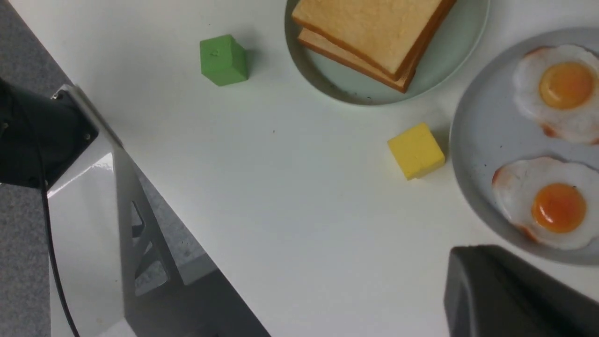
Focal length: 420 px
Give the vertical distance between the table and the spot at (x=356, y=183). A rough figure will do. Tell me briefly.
It's 0 inches up.
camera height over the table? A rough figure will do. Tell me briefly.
The camera is at 15 inches.
